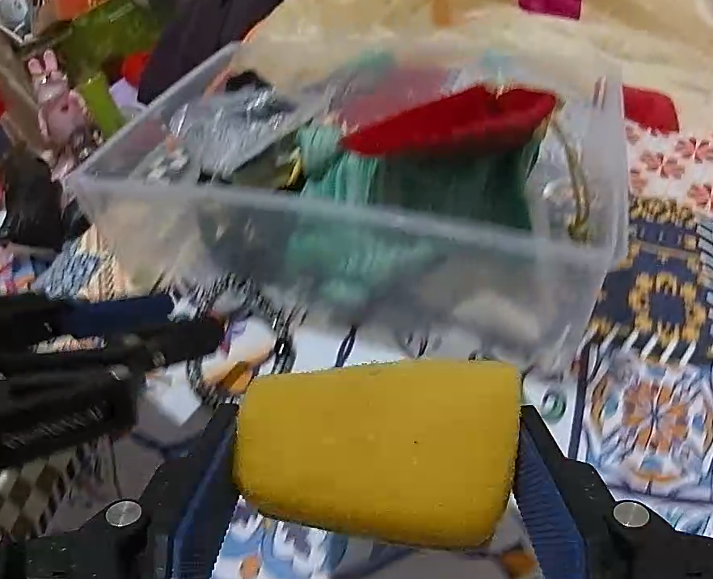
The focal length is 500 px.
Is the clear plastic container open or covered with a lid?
The clear plastic container is open, with no lid on it.
The surface at x=103, y=54 is how far from the camera? A rough figure will do.
1363 millimetres
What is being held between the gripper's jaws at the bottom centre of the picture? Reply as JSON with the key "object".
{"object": "yellow sponge-like block"}
Which sits in front relative to the camera, the surface at x=358, y=302 or the surface at x=471, y=0?
the surface at x=358, y=302
What is the depth value of the surface at x=177, y=249? A rough figure will do.
240 millimetres
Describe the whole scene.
A gripper holds a yellow block in front of a clear plastic box filled with assorted items, including red and green fabric-like things. The box sits on a surface covered in colourful patterned cloth. More clutter, including a pink figure with long ears, can be seen at the left.
How far from the camera would you say the yellow sponge located at x=379, y=453 is? A rough figure will do.
94 millimetres
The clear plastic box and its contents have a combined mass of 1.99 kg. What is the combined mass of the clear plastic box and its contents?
It is 1.99 kg.
